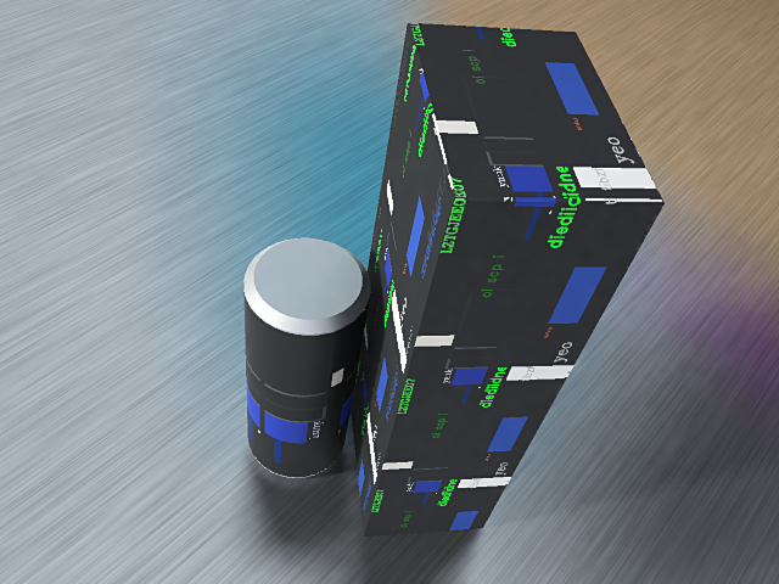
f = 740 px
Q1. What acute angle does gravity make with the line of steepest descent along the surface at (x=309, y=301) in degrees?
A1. around 90°

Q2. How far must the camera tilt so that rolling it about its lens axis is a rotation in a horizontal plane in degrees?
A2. around 41°

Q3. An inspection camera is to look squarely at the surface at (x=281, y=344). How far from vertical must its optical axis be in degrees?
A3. around 90°

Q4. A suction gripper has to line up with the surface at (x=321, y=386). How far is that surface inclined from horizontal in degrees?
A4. around 90°

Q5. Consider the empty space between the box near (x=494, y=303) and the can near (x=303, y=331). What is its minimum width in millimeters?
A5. around 5 millimeters

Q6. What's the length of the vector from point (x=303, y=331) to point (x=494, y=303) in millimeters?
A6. around 88 millimeters

